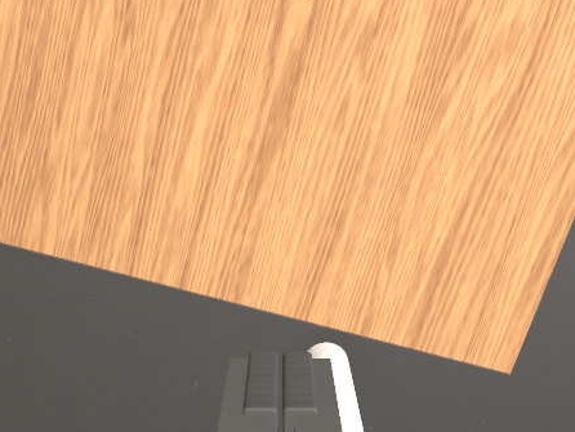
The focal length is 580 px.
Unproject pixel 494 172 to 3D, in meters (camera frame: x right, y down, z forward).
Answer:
(0.146, -0.031, 0.409)

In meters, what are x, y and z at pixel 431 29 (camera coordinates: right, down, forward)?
(0.095, -0.124, 0.386)

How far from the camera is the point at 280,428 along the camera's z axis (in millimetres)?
1186

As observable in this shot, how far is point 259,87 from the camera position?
395 mm

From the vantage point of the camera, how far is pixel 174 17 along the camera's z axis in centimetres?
38.5

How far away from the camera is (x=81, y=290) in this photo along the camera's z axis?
1.115 meters

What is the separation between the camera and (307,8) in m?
0.383

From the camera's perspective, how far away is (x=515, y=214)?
1.365ft

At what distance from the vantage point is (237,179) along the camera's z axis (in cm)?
41.0

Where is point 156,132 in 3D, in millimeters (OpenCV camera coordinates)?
(-89, -57, 402)

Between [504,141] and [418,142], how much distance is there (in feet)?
0.198

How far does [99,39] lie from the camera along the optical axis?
1.273 ft

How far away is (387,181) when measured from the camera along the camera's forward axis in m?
0.410
